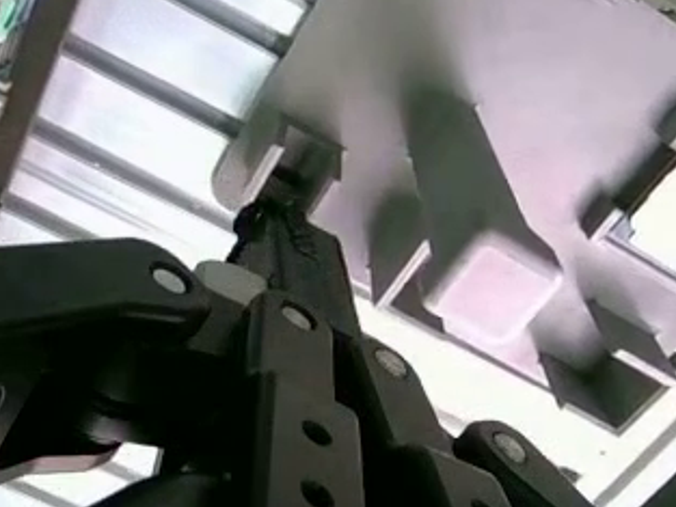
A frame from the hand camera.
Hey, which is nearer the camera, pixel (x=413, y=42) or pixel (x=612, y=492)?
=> Looking at pixel (x=413, y=42) and pixel (x=612, y=492), the camera sits closer to pixel (x=413, y=42).
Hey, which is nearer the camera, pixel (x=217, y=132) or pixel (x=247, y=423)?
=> Looking at pixel (x=217, y=132) and pixel (x=247, y=423), the camera sits closer to pixel (x=247, y=423).
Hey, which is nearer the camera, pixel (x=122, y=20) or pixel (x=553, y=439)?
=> Looking at pixel (x=122, y=20) and pixel (x=553, y=439), the camera sits closer to pixel (x=122, y=20).
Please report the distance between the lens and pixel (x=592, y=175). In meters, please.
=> Looking through the camera, pixel (x=592, y=175) is about 0.37 m away.
